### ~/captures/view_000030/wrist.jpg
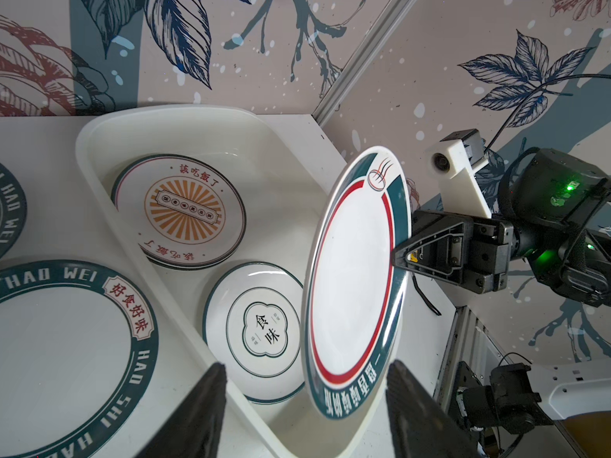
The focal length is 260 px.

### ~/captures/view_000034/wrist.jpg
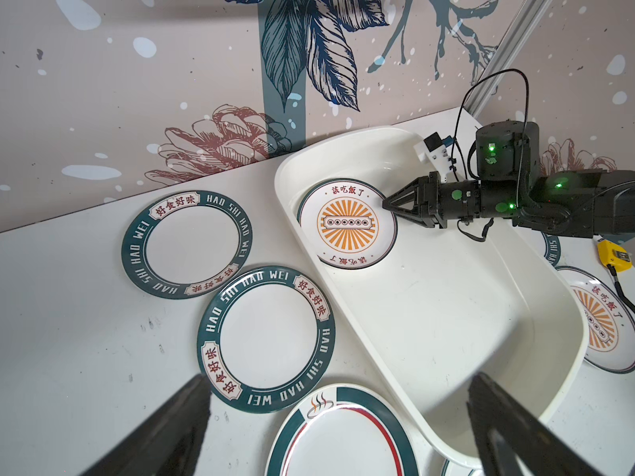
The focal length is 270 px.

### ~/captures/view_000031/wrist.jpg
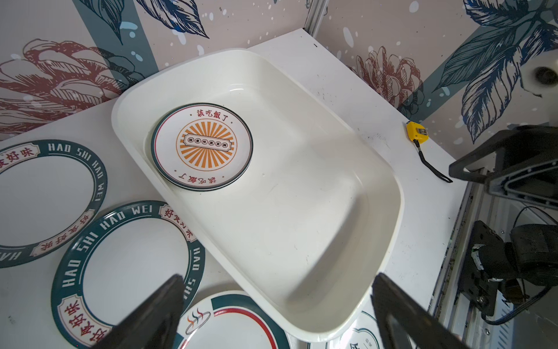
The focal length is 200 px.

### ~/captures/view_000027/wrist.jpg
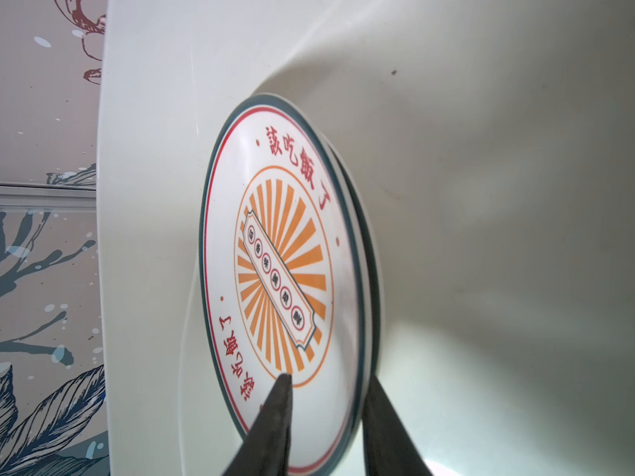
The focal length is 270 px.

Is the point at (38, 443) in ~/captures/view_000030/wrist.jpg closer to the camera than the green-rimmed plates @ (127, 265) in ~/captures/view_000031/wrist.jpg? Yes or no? yes
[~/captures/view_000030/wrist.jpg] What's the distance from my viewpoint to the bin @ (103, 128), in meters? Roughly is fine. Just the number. 0.31
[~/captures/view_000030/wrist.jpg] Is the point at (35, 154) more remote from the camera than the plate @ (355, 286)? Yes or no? yes
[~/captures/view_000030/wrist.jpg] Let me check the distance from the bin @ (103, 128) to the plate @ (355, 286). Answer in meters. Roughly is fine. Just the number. 0.33
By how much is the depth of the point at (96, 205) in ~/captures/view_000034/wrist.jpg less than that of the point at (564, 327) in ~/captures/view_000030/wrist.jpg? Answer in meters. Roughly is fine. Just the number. 0.19
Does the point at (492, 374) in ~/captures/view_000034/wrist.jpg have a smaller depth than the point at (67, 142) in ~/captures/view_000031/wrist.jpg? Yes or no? no
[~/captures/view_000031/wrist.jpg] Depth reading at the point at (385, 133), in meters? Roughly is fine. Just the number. 0.56
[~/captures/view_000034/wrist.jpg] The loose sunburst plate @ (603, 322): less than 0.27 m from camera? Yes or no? no
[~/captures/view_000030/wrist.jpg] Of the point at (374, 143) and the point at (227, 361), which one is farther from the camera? point at (374, 143)
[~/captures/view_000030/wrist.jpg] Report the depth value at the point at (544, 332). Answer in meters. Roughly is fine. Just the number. 0.69
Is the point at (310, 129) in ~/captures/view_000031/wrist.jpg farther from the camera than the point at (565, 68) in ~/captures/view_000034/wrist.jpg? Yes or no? no
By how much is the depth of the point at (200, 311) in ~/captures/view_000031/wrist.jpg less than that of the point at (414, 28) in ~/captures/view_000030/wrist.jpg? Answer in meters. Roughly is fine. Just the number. 0.38
